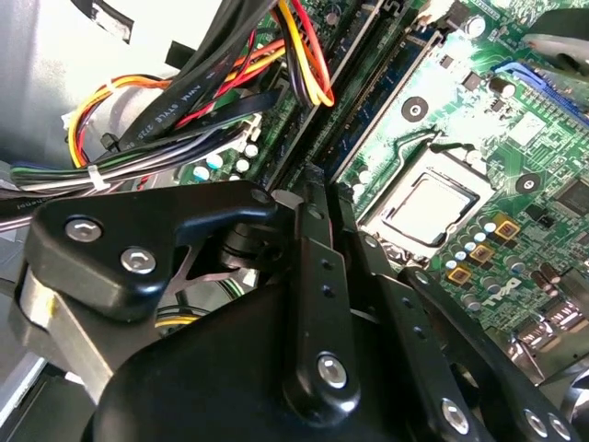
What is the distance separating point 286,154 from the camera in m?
0.148

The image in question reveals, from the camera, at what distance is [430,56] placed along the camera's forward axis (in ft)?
0.499

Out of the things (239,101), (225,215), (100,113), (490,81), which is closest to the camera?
(225,215)

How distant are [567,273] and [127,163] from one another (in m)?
0.243

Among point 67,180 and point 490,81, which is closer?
point 67,180

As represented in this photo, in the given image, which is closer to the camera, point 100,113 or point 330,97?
point 330,97

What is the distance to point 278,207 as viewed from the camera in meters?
0.118

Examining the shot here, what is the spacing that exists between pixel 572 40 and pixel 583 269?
0.163 m

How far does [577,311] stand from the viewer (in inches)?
8.71

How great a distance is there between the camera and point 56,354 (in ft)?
0.245

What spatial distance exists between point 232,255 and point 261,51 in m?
0.063

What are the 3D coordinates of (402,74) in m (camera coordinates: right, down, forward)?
(0.045, -0.059, 0.149)

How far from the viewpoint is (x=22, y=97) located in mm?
182

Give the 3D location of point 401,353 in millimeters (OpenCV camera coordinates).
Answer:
(23, 28, 77)

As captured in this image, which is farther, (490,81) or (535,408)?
(490,81)

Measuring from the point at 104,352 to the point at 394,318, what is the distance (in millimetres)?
61

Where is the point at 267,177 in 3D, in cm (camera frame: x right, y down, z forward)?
(-1.1, -1.9, 16.3)

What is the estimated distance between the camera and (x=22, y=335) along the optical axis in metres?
0.077

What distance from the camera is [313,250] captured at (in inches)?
3.76

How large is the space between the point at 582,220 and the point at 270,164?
0.172 metres

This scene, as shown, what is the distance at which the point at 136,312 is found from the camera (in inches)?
2.66

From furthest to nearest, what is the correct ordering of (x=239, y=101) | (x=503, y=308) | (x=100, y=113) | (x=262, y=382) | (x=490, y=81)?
1. (x=503, y=308)
2. (x=100, y=113)
3. (x=490, y=81)
4. (x=239, y=101)
5. (x=262, y=382)

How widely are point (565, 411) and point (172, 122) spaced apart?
22.9cm
